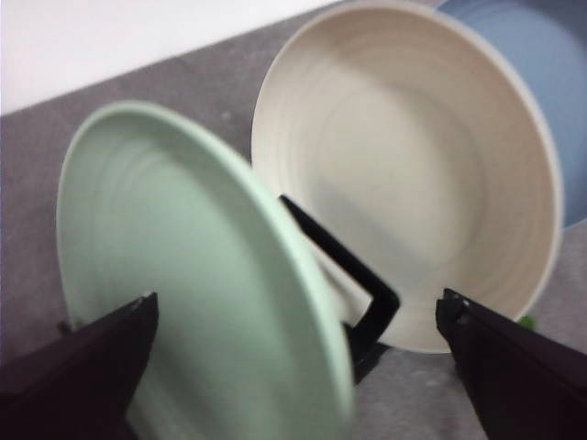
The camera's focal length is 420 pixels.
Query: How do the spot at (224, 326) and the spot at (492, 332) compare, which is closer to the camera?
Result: The spot at (492, 332)
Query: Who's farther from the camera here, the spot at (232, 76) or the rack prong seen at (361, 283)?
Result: The spot at (232, 76)
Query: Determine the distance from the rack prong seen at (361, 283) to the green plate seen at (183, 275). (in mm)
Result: 116 mm
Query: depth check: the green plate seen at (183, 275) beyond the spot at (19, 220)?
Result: No
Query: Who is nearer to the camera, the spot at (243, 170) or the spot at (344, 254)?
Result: The spot at (243, 170)
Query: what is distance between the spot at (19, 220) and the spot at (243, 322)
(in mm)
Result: 285 mm
